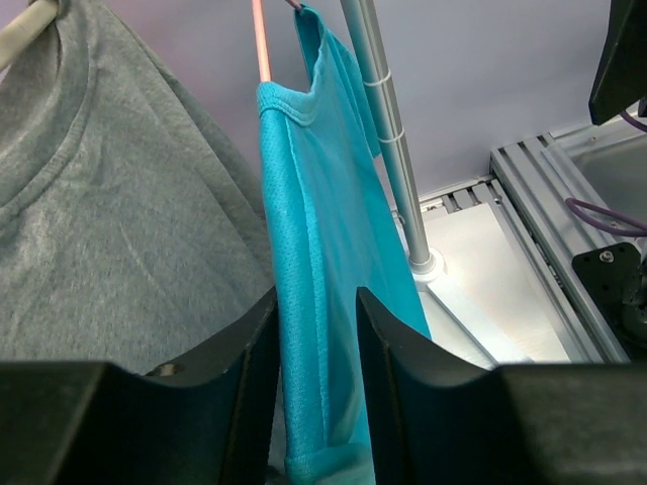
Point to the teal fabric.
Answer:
(315, 202)

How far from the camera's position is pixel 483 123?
1.870 feet

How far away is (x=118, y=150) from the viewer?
0.265 m

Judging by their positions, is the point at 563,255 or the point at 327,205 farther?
the point at 563,255

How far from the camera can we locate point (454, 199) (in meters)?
0.616

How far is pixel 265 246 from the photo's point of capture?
442 mm

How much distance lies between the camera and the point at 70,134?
225 mm

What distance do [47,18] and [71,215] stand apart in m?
0.139

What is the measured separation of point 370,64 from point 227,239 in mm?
196

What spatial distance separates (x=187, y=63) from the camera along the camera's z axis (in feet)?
1.444

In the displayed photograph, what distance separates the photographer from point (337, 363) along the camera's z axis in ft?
0.448

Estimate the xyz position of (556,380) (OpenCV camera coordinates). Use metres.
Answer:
(0.020, 0.011, 0.033)

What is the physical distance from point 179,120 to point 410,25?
28.2 centimetres

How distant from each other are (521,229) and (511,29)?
253mm

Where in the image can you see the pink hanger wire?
(261,40)

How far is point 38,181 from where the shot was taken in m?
0.193

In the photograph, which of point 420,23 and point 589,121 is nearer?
point 420,23

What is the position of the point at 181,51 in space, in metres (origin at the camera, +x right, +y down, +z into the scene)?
(-0.158, -0.215, 0.429)

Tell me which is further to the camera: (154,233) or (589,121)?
(589,121)
